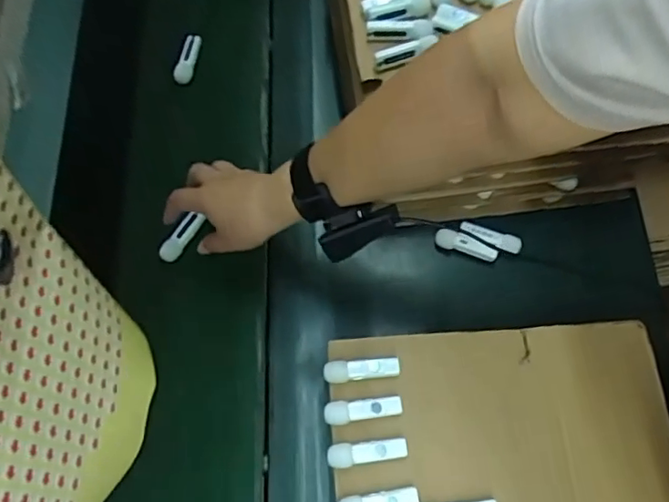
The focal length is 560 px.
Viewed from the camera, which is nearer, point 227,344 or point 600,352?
point 600,352

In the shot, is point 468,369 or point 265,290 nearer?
point 468,369

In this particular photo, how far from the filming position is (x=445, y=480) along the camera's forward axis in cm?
45.4

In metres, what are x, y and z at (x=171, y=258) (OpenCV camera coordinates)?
(-0.168, 0.008, 0.599)

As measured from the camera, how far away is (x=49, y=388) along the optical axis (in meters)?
0.181

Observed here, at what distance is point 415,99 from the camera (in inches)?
13.65

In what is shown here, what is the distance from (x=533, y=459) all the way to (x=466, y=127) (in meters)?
0.297

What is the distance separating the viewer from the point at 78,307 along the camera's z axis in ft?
0.666

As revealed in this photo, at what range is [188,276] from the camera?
1.943ft

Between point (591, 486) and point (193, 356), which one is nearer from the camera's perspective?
point (591, 486)

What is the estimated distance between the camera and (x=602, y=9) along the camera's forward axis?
247mm

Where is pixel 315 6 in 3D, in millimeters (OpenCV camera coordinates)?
(-22, -305, 728)

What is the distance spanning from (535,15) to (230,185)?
0.317 metres

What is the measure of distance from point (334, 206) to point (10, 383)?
12.40 inches

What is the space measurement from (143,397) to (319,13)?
1.987 ft

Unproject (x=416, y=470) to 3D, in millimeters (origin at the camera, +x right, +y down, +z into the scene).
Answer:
(69, 183, 456)

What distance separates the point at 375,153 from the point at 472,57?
97mm

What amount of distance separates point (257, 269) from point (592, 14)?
0.420 m

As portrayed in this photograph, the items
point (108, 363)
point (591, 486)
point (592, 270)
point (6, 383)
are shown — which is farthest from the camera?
point (592, 270)

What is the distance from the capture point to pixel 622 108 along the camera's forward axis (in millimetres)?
271

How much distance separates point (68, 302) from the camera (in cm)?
19.9

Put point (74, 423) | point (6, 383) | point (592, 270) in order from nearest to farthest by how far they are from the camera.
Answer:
point (6, 383) → point (74, 423) → point (592, 270)

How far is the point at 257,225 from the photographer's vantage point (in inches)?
20.05
